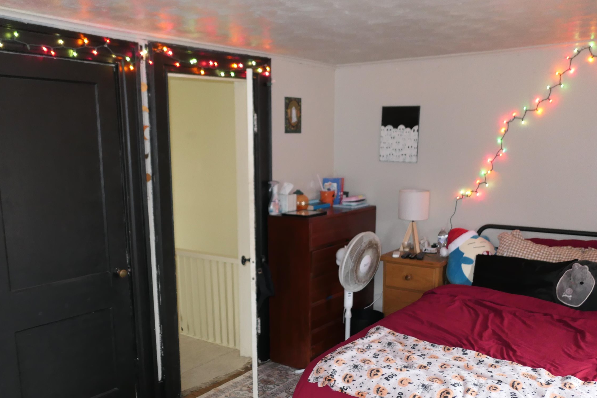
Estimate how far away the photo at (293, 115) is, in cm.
404.8
